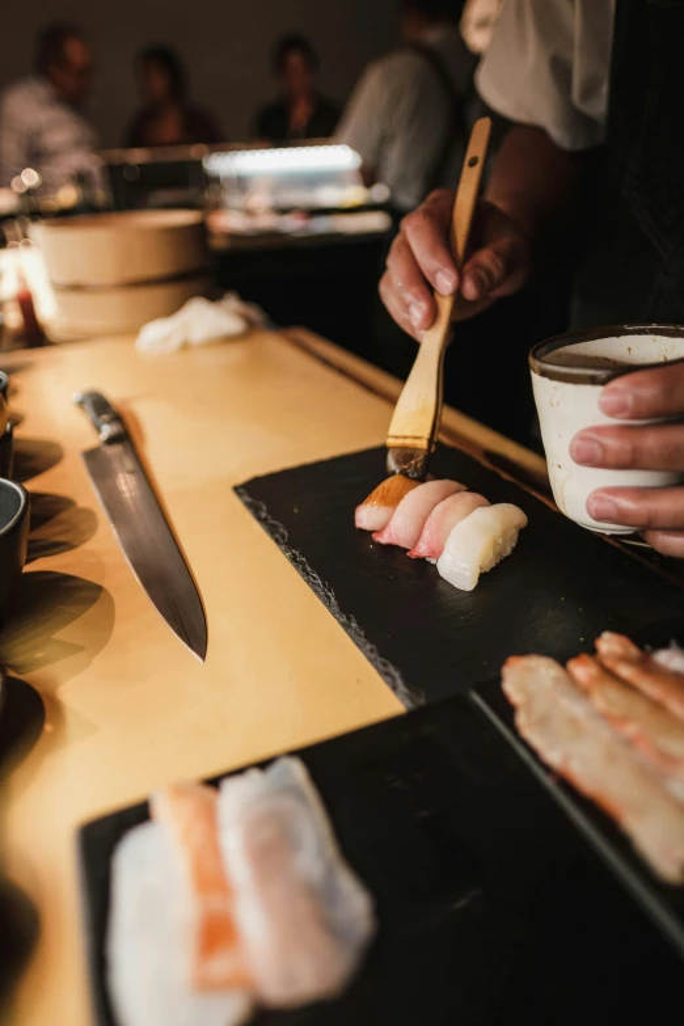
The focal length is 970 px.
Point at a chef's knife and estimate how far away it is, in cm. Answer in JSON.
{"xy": [143, 526], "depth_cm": 59.1}
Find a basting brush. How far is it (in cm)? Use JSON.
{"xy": [434, 341], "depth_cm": 63.2}
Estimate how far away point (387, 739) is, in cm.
44.7
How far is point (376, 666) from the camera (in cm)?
49.1
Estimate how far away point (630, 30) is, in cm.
73.5
